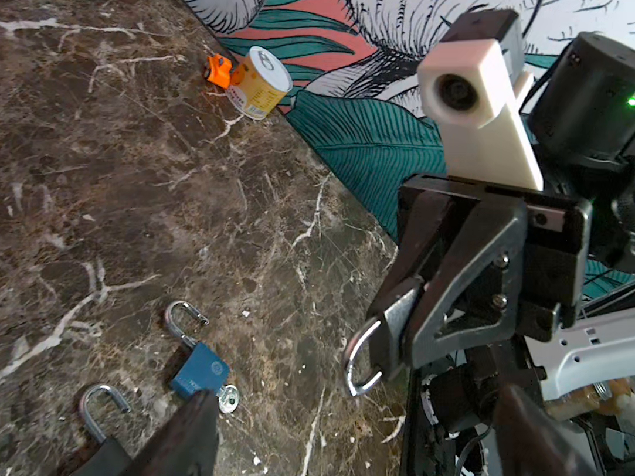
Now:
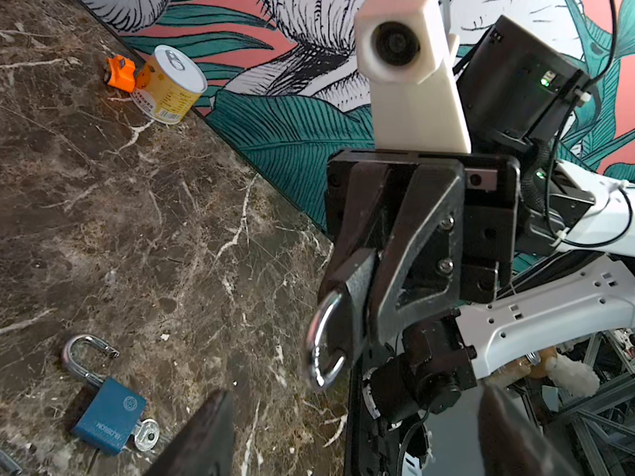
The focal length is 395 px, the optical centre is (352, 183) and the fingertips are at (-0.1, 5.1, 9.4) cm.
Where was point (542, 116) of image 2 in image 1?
out of view
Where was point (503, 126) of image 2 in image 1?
[588, 150]
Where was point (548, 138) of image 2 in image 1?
out of view
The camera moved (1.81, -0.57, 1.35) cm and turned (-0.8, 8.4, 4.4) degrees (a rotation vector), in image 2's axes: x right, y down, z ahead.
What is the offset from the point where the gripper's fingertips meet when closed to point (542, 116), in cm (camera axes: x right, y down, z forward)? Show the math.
Same point in image 1: out of view, so can't triangulate
Estimated depth ≈ 24.1 cm
Right of the camera ≈ 11.6 cm
Down from the camera ≈ -3.8 cm
From the fingertips = (right, down, depth) − fingertips = (11.6, -3.8, 24.1) − (-0.1, 5.1, 9.4) = (11.7, -8.9, 14.7) cm
If I closed now, would that point be between the fingertips? no
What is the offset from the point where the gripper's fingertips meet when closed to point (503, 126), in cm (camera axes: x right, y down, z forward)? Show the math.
Same point in image 1: (588, 150)
Lens distortion: small
Without the rotation = (588, 150) rotated by (0.8, -8.4, -4.4) degrees = (512, 132)
Parallax in x = 512 − 503 = 9 px, too small to triangulate
Estimated depth ≈ 24.4 cm
Right of the camera ≈ 9.3 cm
Down from the camera ≈ -3.3 cm
From the fingertips = (right, down, depth) − fingertips = (9.3, -3.3, 24.4) − (-0.1, 5.1, 9.4) = (9.4, -8.4, 15.0) cm
If I closed now, would that point be between the fingertips? no
